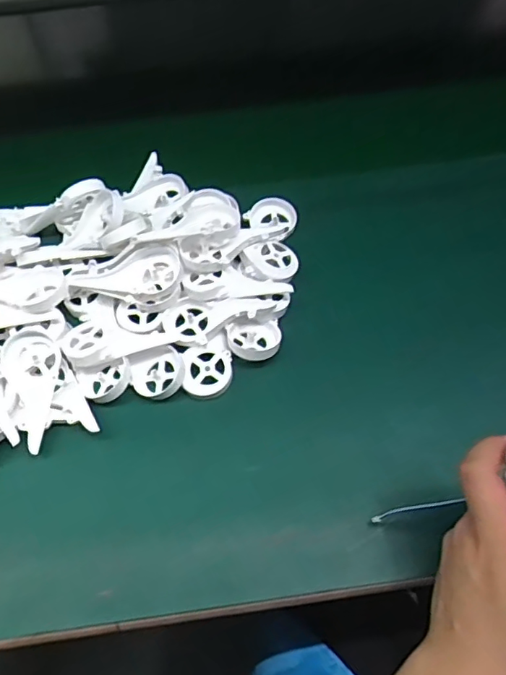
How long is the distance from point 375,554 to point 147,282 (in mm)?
282

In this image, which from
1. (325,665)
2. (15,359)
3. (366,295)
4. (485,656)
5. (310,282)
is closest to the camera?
(485,656)

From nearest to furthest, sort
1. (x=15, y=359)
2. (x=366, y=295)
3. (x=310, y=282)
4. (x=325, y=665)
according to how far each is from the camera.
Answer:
(x=15, y=359), (x=325, y=665), (x=366, y=295), (x=310, y=282)

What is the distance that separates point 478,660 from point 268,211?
1.321 ft

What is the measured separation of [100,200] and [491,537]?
407mm

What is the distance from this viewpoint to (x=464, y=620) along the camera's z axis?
0.975 ft

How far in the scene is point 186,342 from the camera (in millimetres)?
449

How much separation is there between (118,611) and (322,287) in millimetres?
1552

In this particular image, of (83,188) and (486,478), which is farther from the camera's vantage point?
(83,188)

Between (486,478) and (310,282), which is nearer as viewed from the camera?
(486,478)

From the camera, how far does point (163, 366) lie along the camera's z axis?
17.66 inches

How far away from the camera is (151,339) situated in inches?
17.55

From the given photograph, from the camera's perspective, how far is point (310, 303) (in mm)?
1903

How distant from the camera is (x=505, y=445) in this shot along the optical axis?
323 millimetres

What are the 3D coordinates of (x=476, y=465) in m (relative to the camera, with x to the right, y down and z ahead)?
(0.130, 0.074, 0.313)

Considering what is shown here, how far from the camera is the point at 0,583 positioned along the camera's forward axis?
0.379 meters

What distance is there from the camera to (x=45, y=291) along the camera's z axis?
456 mm

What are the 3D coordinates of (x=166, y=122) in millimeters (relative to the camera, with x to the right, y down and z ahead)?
(-280, -697, 1749)

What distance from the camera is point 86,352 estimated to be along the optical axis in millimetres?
434

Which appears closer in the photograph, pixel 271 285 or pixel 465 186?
pixel 271 285

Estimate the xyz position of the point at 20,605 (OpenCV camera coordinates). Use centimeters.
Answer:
(-16.0, 18.5, 37.3)

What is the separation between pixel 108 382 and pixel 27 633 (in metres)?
0.184

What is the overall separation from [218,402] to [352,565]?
6.25 inches
